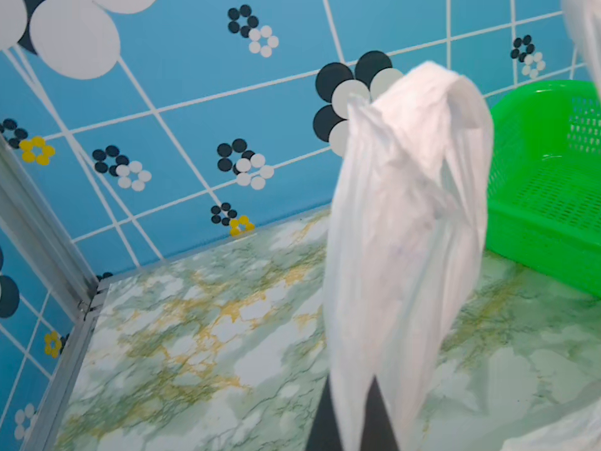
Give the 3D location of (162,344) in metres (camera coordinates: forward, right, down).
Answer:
(0.526, -0.151, 0.120)

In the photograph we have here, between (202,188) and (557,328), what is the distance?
46.5 centimetres

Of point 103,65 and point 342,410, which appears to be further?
point 103,65

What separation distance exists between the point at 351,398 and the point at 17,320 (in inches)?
23.77

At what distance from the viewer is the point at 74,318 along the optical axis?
2.174 feet

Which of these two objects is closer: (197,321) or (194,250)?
(197,321)

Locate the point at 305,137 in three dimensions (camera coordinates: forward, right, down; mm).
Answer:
(594, 11, -120)

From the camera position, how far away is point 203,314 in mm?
540

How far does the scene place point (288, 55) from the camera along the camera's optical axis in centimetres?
52.8

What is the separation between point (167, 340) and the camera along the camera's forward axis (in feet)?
1.73

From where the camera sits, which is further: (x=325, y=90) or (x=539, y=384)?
(x=325, y=90)

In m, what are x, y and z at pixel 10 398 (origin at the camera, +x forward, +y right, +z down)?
(0.547, -0.316, 0.171)

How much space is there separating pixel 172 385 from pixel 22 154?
1.095ft

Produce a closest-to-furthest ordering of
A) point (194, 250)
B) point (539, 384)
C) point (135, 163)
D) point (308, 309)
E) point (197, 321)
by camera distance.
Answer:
1. point (539, 384)
2. point (308, 309)
3. point (197, 321)
4. point (135, 163)
5. point (194, 250)

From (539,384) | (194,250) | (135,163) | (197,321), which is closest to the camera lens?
(539,384)

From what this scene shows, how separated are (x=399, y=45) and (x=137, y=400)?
49.2 centimetres

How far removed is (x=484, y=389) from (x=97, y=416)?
37.7 cm

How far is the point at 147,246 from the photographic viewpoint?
0.66 meters

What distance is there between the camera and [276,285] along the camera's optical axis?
53.5 centimetres

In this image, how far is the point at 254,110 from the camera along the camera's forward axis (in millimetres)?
565

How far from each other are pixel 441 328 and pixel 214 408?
1.230 feet

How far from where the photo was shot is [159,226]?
2.119 ft

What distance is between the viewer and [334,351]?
0.10 meters
